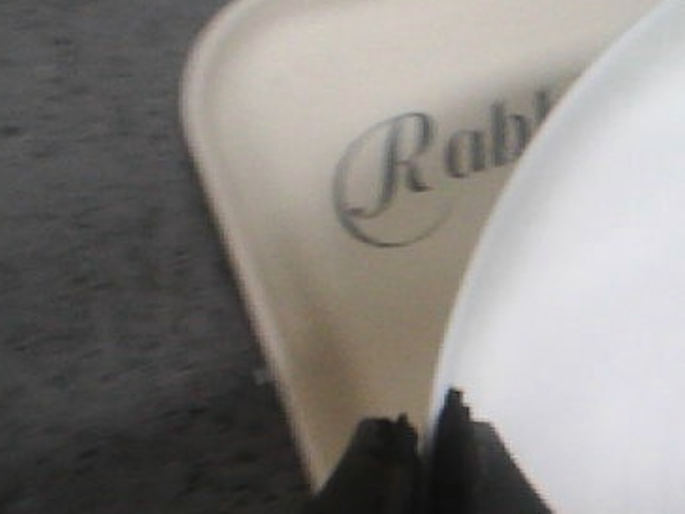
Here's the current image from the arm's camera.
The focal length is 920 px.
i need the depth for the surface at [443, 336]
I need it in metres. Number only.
0.214
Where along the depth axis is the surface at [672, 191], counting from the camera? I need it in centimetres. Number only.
16.7
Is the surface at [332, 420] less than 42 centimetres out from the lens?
Yes
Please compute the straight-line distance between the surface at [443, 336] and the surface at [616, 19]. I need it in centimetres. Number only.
10.6
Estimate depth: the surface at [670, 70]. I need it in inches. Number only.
6.4
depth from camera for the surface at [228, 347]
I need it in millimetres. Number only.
207
